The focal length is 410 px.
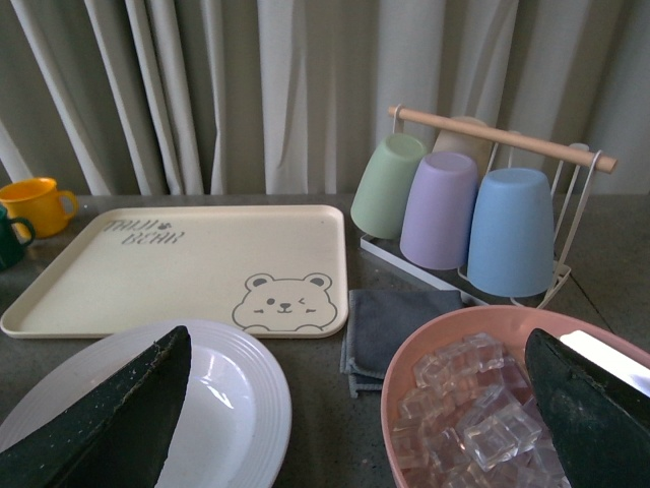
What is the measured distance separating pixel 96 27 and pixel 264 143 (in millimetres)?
266

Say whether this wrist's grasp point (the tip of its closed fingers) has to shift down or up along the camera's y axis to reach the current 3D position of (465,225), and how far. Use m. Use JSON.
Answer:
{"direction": "up", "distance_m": 0.045}

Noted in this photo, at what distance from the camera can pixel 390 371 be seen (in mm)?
260

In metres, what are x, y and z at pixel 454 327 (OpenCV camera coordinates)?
(0.097, 0.059, 0.304)

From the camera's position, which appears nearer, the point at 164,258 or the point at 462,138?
the point at 462,138

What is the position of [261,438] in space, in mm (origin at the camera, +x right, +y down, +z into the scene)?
(-47, 140, 297)

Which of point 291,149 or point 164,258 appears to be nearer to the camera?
point 164,258

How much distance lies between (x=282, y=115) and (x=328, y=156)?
0.328 feet

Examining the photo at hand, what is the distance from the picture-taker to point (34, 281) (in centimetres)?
50.7

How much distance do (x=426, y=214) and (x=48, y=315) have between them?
42.6 cm

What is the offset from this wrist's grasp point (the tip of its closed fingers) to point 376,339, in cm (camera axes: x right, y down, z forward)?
(4.2, 6.6, 29.5)

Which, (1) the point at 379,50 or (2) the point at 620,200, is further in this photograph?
(2) the point at 620,200

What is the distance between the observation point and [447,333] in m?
0.303

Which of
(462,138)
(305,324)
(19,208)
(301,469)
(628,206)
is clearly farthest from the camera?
(628,206)

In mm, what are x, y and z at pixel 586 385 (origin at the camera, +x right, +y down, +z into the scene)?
(51, 27, 79)

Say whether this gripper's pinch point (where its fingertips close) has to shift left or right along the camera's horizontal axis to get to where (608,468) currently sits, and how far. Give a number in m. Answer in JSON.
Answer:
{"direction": "right", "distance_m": 0.045}

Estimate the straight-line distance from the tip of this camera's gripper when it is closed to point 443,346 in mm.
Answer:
224

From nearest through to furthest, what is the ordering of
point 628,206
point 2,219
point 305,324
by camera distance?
point 305,324, point 2,219, point 628,206

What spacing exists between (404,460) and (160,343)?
205 millimetres

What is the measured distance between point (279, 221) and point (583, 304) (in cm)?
40.9

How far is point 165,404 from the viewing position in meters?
0.086

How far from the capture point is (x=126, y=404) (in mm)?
72

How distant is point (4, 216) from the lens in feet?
1.713

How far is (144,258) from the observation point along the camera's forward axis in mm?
538

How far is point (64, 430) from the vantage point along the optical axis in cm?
6.5

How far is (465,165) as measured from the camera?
1.244ft

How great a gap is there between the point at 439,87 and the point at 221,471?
53.3 cm
